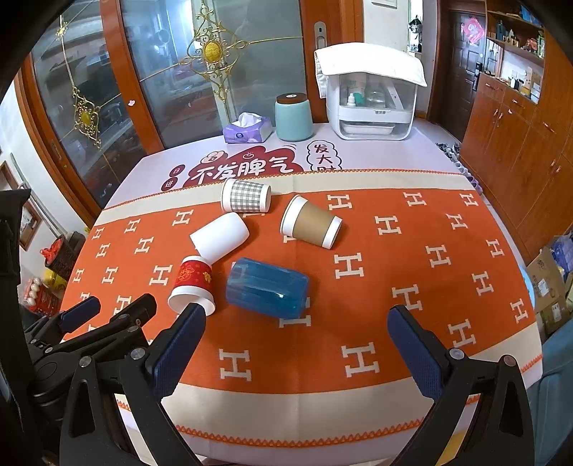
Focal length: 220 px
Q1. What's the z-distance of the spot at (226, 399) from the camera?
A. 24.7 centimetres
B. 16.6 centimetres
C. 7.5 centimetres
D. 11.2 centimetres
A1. A. 24.7 centimetres

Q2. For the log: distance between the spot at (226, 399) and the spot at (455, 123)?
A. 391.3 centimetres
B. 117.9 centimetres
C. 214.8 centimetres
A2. A. 391.3 centimetres

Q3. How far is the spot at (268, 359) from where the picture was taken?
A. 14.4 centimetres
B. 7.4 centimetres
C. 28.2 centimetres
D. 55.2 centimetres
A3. C. 28.2 centimetres

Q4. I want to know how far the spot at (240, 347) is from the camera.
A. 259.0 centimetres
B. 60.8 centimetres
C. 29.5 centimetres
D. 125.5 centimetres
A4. C. 29.5 centimetres

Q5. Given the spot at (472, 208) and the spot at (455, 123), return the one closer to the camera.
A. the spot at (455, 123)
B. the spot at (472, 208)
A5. B. the spot at (472, 208)

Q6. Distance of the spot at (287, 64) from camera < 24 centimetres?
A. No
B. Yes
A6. A. No

